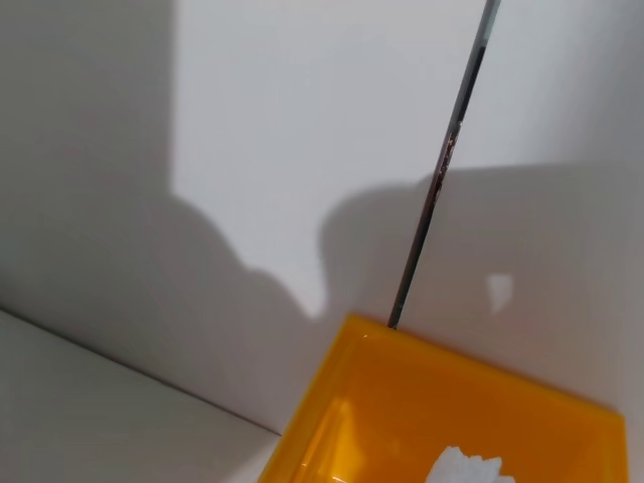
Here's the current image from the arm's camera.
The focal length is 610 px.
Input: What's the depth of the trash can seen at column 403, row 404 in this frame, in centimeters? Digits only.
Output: 33.7
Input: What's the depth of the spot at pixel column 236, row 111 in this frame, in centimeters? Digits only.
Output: 29.6
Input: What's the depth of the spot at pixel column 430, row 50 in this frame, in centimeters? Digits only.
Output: 24.8
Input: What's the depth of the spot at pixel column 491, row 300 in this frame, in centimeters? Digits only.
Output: 29.9
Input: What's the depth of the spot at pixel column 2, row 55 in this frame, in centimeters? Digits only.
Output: 33.5
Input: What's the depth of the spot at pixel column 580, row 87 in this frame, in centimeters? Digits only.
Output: 23.8
